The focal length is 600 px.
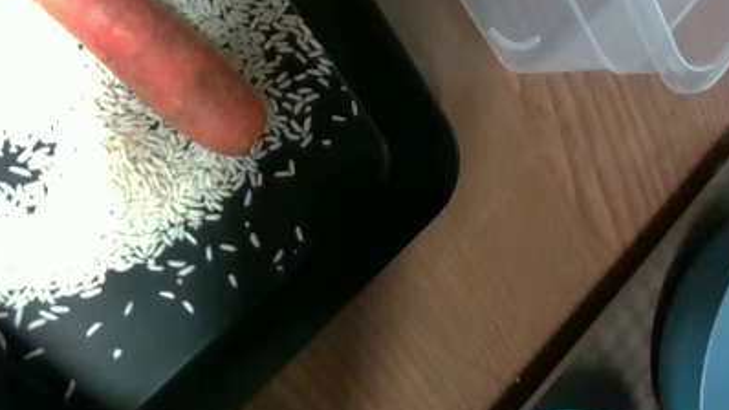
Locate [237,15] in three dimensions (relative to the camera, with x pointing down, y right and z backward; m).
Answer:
(-0.071, -0.048, -0.231)

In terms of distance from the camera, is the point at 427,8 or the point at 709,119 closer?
the point at 427,8

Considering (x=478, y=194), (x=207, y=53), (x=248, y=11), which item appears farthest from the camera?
(x=478, y=194)

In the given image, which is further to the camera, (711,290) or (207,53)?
(711,290)

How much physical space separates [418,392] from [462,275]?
0.064 metres

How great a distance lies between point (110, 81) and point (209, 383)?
0.115 metres

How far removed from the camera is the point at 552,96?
12.34 inches

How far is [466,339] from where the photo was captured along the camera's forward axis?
306mm

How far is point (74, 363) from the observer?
0.711 feet

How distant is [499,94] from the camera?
29.7 cm

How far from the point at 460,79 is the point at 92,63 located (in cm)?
15.9

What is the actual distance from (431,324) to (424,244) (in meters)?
0.042

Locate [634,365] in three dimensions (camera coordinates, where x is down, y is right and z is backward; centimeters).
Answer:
(10.1, 17.1, -36.6)

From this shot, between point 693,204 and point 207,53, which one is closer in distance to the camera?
point 207,53

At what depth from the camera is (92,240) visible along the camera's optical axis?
215 millimetres

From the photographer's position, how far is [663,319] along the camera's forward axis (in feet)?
1.226

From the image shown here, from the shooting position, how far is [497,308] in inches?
12.33

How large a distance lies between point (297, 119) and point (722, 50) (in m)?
0.163

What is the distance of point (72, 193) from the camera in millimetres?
210

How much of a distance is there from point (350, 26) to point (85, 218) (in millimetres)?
121

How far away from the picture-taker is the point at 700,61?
8.63 inches

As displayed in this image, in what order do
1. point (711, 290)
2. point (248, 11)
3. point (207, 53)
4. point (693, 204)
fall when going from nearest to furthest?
point (207, 53), point (248, 11), point (711, 290), point (693, 204)

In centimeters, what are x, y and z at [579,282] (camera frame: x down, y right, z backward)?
(4.5, 12.5, -34.0)
